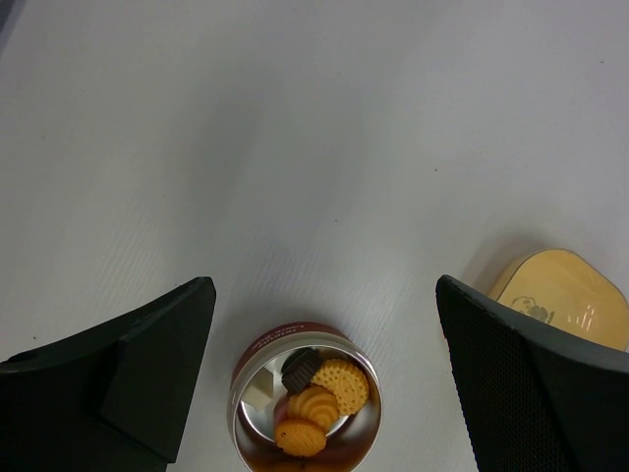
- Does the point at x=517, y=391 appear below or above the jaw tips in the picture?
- Below
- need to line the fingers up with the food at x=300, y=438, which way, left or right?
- Left
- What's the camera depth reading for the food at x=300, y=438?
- 289 millimetres
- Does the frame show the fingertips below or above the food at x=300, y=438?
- Above
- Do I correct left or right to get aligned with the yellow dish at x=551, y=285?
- Right
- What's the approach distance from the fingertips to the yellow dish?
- 116 millimetres
